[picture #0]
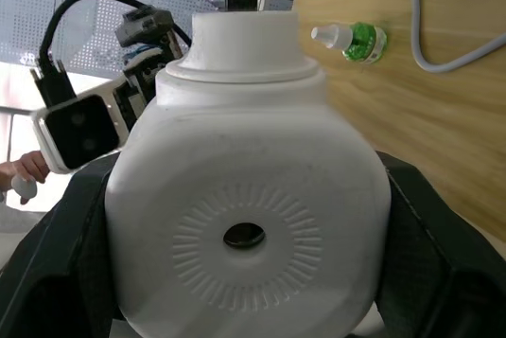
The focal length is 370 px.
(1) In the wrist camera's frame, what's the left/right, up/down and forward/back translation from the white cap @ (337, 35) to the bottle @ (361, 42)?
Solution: Right: 0.031 m; down: 0.007 m; forward: 0.004 m
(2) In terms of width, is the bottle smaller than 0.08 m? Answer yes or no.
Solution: Yes
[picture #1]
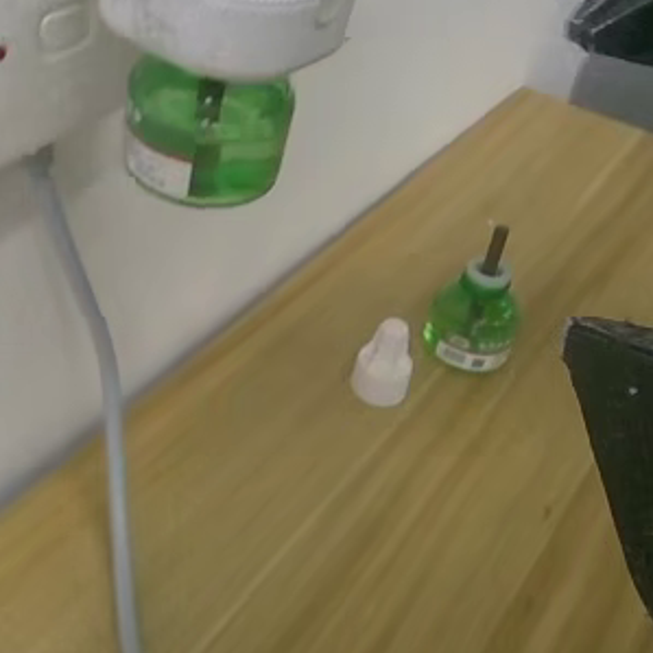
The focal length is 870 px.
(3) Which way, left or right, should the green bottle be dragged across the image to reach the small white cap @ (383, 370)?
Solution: Right
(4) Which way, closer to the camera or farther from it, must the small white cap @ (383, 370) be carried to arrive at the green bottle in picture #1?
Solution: Closer
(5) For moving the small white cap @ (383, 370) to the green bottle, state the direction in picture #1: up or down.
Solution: Up
